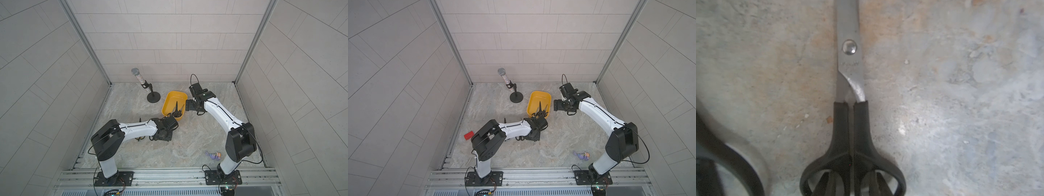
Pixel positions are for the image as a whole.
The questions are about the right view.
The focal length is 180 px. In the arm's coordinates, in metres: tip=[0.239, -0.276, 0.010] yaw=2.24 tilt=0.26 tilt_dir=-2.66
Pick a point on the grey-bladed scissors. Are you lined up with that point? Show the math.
Grey-bladed scissors: pixel (849, 65)
Going straight down, the gripper lands at: (855, 174)
Offset right in the picture ~ -0.003 m
Offset up in the picture ~ 0.056 m
Picture right, in the arm's axes = (cos(yaw), sin(yaw)) = (cos(2.24), sin(2.24)) = (-0.620, 0.784)
Picture up, in the arm's axes = (-sin(yaw), cos(yaw)) = (-0.784, -0.620)
Move = offset right * picture right + offset up * picture up = -0.003 * (-0.620, 0.784) + 0.056 * (-0.784, -0.620) = (-0.042, -0.037) m
Goal = tip + move = (0.239, -0.276) + (-0.042, -0.037) = (0.197, -0.313) m
Length of the move = sqrt((-0.042)**2 + (-0.037)**2) = 0.056 m
Lined up (within 0.02 m)? 0.056 >= 0.02, so no
